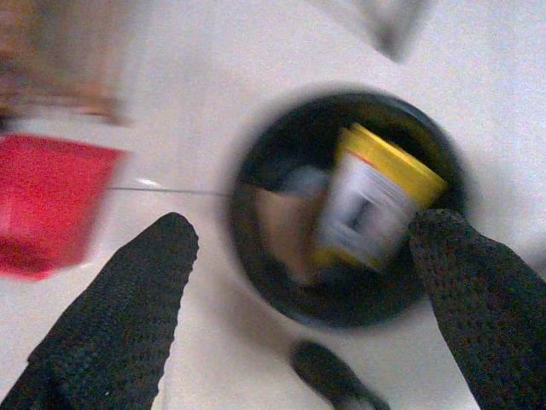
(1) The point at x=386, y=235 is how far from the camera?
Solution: 18.2 inches
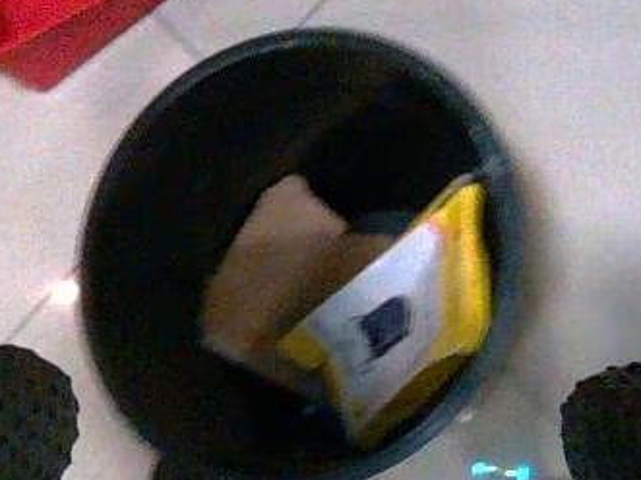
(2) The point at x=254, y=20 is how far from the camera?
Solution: 28.6 inches
